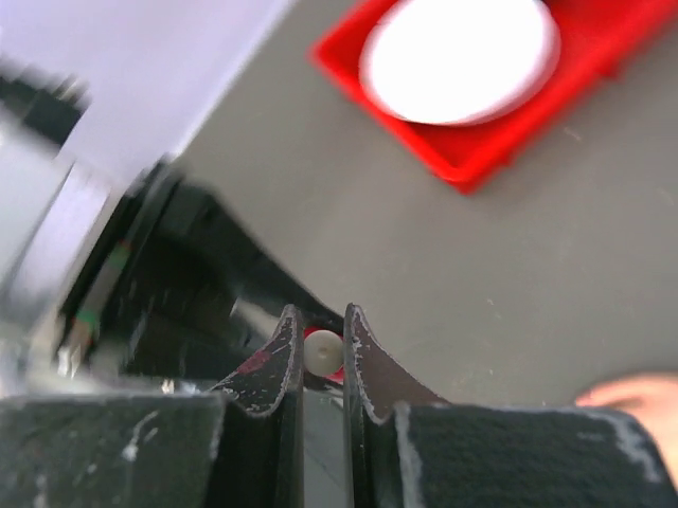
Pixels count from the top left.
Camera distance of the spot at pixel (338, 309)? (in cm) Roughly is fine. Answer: The spot at pixel (338, 309) sits about 50cm away.
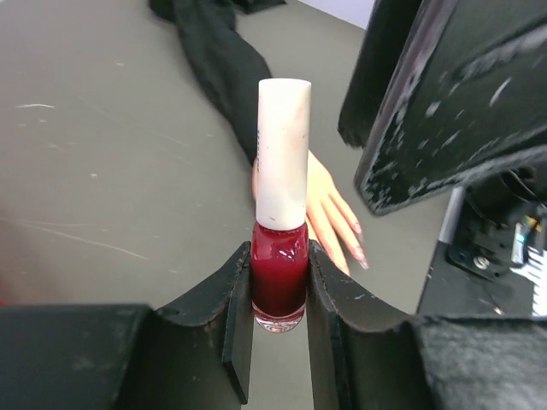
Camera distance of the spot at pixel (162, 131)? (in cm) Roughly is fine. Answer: The spot at pixel (162, 131) sits about 41cm away.
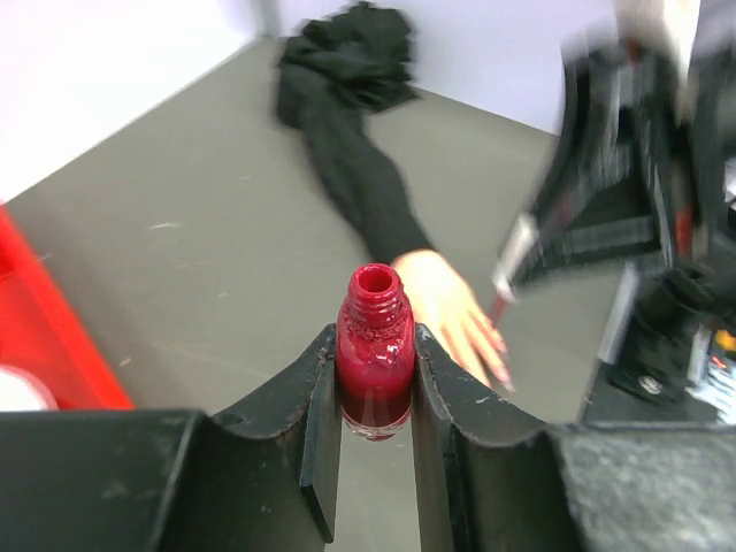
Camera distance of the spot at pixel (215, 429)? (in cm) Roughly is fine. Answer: The spot at pixel (215, 429) sits about 4cm away.
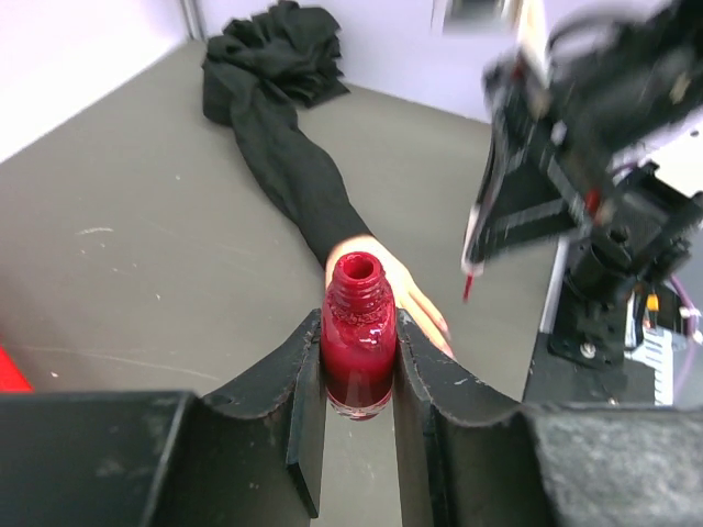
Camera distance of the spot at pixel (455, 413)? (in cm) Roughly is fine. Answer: The spot at pixel (455, 413) sits about 6cm away.
